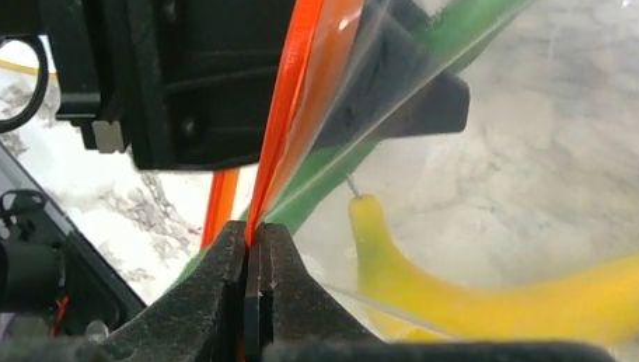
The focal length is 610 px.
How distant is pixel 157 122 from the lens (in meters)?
0.14

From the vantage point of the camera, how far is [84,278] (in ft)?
1.70

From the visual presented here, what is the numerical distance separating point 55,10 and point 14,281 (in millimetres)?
428

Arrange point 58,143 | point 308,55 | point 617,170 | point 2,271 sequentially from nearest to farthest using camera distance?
1. point 308,55
2. point 617,170
3. point 2,271
4. point 58,143

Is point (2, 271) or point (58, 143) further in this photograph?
point (58, 143)

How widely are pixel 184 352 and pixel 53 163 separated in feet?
1.82

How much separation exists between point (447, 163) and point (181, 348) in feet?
0.99

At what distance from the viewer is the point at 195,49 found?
0.470 ft

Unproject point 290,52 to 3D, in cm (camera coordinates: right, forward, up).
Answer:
(-0.7, 13.4, 2.9)

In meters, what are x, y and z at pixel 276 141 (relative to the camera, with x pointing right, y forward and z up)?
(-0.010, 0.134, 0.009)

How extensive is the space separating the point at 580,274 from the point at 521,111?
0.09 meters

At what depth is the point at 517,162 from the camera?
0.34 metres

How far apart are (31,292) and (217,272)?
1.518 feet

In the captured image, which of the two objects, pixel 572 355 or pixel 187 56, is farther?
pixel 187 56

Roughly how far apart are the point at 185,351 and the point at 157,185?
435mm

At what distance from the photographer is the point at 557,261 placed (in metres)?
0.32

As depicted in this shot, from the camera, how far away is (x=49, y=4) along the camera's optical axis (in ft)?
0.42

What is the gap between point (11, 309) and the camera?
0.50 m

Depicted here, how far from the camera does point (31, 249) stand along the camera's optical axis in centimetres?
51.1

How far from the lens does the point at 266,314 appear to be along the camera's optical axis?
9.0 centimetres

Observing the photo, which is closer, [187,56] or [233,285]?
[233,285]

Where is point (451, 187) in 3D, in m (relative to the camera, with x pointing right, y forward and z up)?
(0.076, 0.358, -0.003)

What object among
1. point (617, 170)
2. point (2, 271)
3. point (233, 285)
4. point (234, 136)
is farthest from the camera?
point (2, 271)
